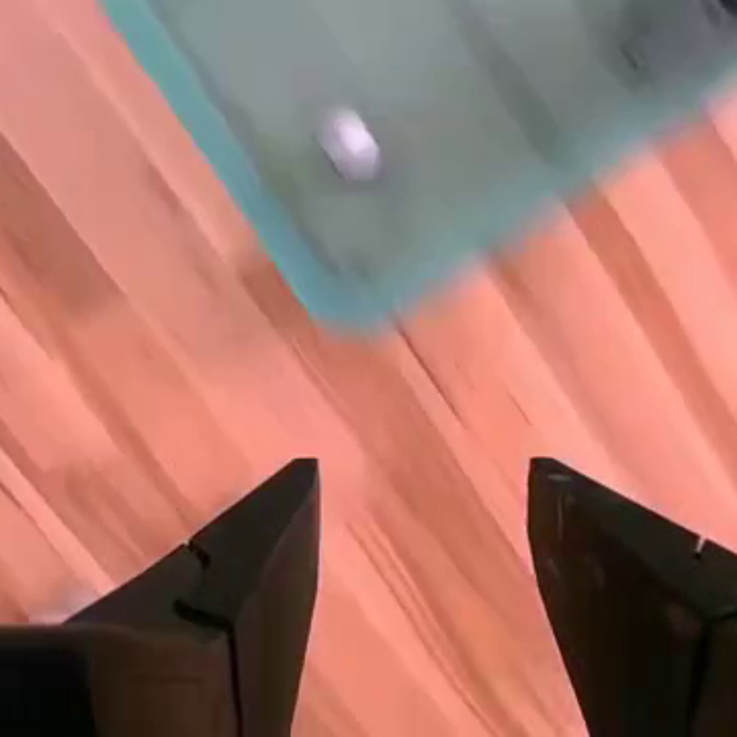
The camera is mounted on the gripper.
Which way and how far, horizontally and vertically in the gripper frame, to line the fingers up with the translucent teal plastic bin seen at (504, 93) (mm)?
right: 47, then up: 67
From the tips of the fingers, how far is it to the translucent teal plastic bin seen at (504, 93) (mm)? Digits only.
219
